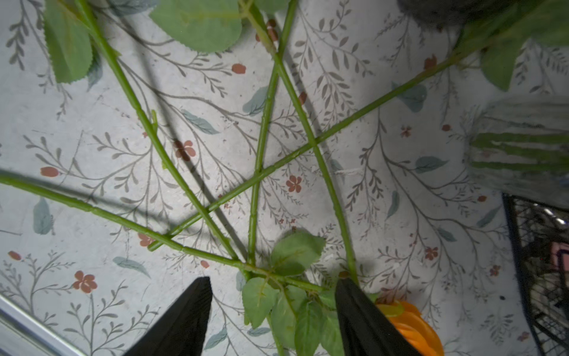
1. If the green stem seen at (269,101) slid into the orange tulip seen at (402,313), which way would the orange tulip seen at (402,313) get knocked from the camera's view, right or left?
right
2. Which direction, right or left as seen in the image, should the green stem seen at (269,101) be nudged to get it closer to the orange tulip seen at (402,313)?
right
